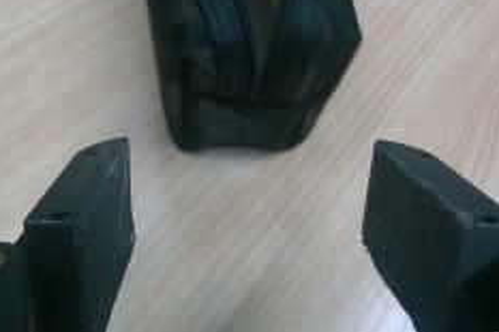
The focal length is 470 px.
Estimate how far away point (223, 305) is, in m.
0.159
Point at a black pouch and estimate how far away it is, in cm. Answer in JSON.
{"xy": [255, 35], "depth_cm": 14.4}
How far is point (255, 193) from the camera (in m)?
0.182
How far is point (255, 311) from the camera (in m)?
0.158
